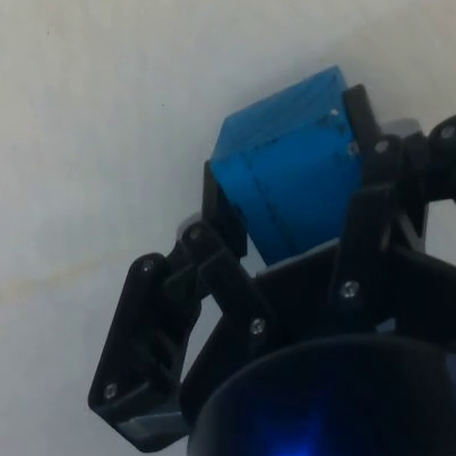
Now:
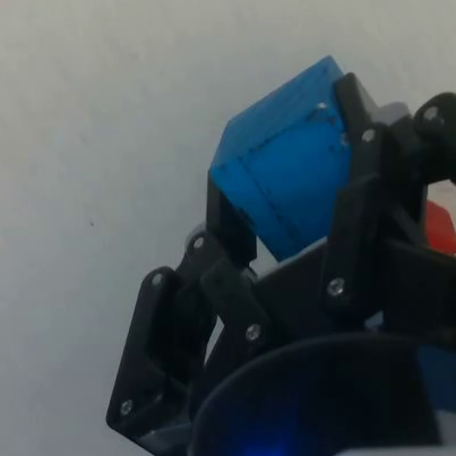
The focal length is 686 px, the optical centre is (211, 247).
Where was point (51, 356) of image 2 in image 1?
out of view
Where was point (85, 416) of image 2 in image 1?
out of view
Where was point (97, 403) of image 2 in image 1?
out of view
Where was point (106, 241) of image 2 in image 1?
out of view
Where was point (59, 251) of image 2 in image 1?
out of view
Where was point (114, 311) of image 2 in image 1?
out of view
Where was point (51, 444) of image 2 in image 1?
out of view
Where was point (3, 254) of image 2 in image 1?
out of view
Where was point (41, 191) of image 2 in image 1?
out of view
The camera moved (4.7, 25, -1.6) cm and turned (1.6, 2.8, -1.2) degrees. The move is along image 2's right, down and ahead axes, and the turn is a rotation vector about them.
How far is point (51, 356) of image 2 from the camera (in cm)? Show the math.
Same point in image 1: out of view, so can't triangulate
Depth ≈ 59.8 cm
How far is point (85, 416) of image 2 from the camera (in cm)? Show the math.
Same point in image 1: out of view, so can't triangulate
Depth ≈ 63.2 cm
